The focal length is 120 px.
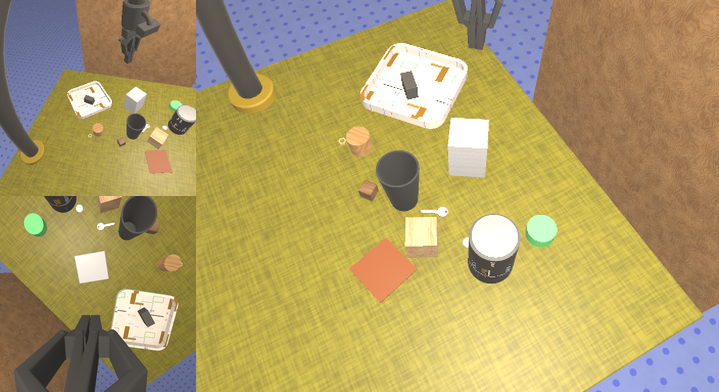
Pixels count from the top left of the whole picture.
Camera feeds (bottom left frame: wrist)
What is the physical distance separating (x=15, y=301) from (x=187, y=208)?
36.24 inches

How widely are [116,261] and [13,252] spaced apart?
0.295 m

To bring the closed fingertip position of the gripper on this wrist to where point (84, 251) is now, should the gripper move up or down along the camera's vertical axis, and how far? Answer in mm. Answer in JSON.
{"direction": "up", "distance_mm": 155}

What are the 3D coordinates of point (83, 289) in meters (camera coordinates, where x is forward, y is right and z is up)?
(0.367, -0.043, 0.013)

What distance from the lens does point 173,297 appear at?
1.143 feet

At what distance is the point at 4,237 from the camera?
343 mm

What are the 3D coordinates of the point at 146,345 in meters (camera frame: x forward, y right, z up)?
(0.386, 0.152, -0.162)

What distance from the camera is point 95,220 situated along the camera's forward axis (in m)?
0.331

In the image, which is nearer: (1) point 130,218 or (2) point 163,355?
(1) point 130,218

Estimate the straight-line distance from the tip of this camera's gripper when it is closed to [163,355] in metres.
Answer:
0.377

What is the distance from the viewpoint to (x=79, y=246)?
1.130ft

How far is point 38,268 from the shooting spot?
0.357m

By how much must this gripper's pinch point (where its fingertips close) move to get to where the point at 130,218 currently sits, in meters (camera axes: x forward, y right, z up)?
(0.158, 0.092, 0.225)

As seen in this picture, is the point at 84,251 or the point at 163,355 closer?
the point at 84,251

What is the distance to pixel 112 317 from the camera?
15.05 inches

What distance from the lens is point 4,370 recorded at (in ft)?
1.543

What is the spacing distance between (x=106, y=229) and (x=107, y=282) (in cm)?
14.2

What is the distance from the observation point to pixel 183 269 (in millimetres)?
353

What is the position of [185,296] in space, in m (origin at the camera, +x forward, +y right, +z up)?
(0.367, 0.261, -0.008)

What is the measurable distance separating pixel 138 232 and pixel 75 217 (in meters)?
0.187

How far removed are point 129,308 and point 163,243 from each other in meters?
0.207

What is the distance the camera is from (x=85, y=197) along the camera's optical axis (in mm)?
321

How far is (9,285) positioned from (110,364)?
822mm
